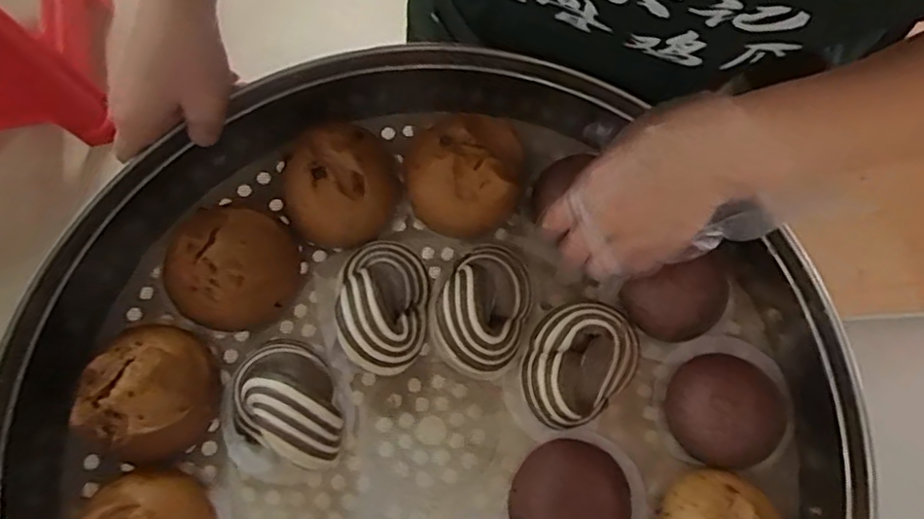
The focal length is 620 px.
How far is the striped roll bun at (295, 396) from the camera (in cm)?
41.9
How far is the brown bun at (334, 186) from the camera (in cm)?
45.6
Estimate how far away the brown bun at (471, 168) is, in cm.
46.0
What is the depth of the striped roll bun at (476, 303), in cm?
43.8
